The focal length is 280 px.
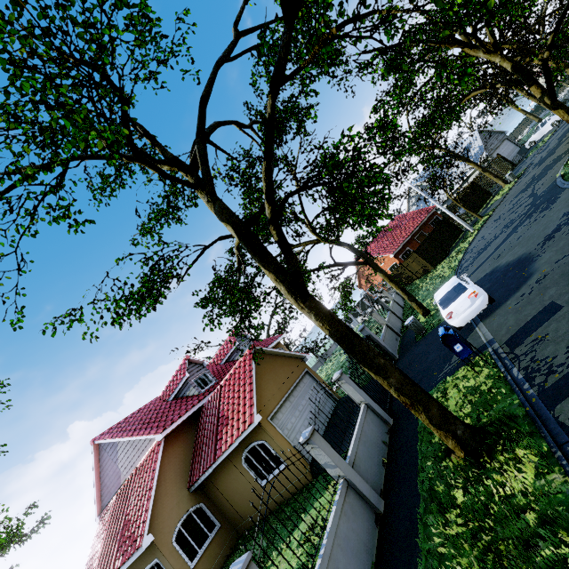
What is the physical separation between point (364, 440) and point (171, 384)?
15.9 meters

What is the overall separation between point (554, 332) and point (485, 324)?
3.42 metres

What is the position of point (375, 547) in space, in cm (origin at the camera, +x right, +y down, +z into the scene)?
(197, 568, 615)

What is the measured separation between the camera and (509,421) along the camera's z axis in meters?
5.89

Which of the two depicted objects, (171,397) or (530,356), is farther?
(171,397)

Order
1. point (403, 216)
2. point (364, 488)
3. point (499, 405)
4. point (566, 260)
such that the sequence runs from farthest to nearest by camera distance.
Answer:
point (403, 216) → point (566, 260) → point (364, 488) → point (499, 405)

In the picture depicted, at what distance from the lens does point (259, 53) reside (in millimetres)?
5578

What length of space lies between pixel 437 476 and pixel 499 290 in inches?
326

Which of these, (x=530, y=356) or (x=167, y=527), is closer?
(x=530, y=356)

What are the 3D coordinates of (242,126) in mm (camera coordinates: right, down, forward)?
(-1832, -6847, 12344)

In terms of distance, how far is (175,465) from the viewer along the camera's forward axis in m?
14.7

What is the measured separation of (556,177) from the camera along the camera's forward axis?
54.9ft

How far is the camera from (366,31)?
4.72 meters

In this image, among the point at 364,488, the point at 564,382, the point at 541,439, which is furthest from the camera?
the point at 364,488

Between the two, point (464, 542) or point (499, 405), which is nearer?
point (464, 542)

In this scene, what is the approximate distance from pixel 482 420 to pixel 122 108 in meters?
10.5

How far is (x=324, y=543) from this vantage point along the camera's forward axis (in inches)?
220

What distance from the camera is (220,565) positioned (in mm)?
12711

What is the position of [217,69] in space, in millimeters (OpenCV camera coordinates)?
(-1976, -6321, 8375)

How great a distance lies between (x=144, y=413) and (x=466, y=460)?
19.1 meters

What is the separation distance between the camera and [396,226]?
38.9m

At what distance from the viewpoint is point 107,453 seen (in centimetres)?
1777

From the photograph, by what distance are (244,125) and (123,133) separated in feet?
27.9
